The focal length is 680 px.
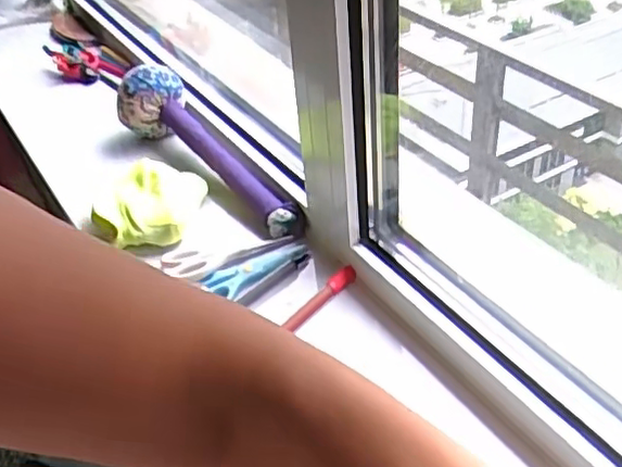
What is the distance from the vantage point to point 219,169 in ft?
2.45

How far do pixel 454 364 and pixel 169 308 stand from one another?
30.8 centimetres

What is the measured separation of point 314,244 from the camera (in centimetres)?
68.4

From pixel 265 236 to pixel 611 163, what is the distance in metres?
0.95

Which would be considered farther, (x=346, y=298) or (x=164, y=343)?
(x=346, y=298)

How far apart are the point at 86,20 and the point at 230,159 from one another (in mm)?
551

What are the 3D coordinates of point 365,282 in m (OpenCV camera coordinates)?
(0.049, 0.044, 0.602)

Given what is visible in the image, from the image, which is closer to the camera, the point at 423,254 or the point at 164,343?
the point at 164,343

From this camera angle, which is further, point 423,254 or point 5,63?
point 5,63

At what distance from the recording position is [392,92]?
74.5cm

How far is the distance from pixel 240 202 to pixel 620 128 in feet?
2.88

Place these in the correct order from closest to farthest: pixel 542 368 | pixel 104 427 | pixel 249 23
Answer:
pixel 104 427 → pixel 542 368 → pixel 249 23

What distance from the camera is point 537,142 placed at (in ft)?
4.70

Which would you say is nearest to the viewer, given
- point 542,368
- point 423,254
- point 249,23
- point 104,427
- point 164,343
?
point 104,427

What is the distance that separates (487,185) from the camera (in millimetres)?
1665

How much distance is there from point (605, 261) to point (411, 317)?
84.0cm

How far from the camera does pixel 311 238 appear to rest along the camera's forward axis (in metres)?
0.69

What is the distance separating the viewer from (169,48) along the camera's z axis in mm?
969

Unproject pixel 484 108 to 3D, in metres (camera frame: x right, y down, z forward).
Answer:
(0.384, -0.277, 1.465)

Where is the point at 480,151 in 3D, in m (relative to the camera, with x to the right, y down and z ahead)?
(0.408, -0.198, 1.597)

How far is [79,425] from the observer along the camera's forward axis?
0.24 metres

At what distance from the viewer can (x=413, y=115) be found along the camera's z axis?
169.5 cm

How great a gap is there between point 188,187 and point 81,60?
373 millimetres
